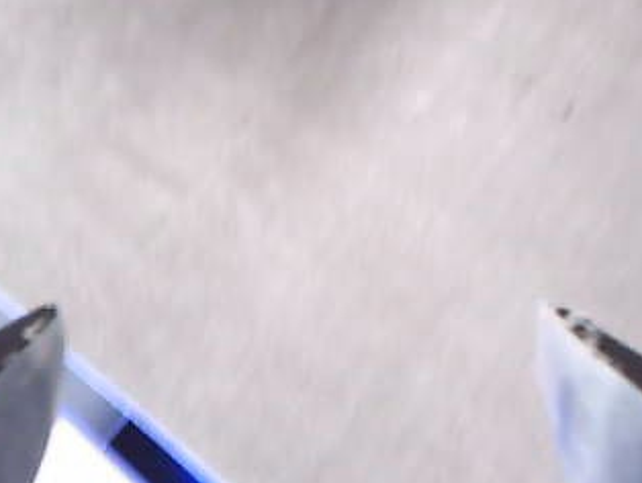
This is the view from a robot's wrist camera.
The camera sees pixel (242,291) at a depth of 48.2 cm.
The distance between the lens and pixel (37,279) is 50.7 cm.
Depth-wise, of pixel (7,467) and pixel (348,7), the nearer is pixel (7,467).
From the lens, pixel (618,46) is about 47.2 cm away.
Measured from the camera, pixel (585,265) is 44.9 cm away.
The segment joining pixel (7,467) and pixel (618,46) has a length of 42.8 cm.
Between pixel (37,279) and pixel (242,291), the distance is 11.6 cm.
